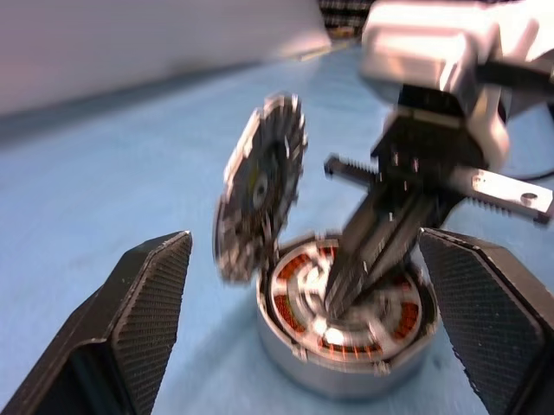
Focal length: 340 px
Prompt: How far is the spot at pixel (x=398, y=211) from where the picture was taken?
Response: 16.9 cm

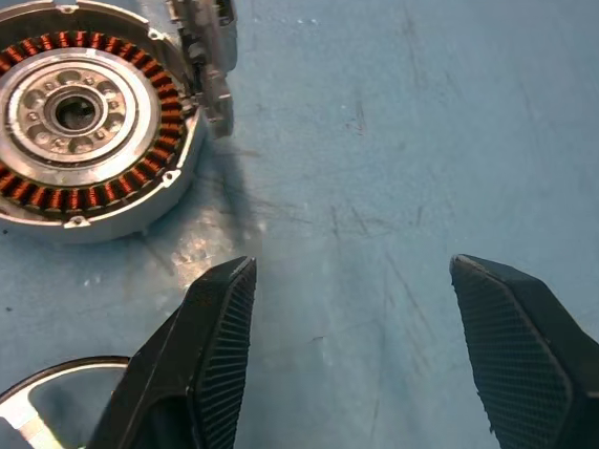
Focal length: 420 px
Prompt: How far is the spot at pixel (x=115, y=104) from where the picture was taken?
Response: 16.8 cm

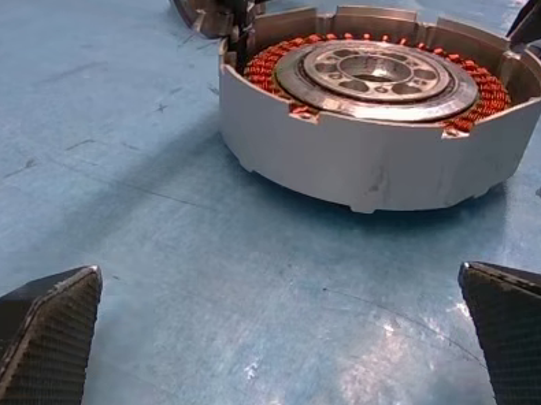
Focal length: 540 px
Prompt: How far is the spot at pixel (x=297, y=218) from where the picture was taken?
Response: 15.0 cm

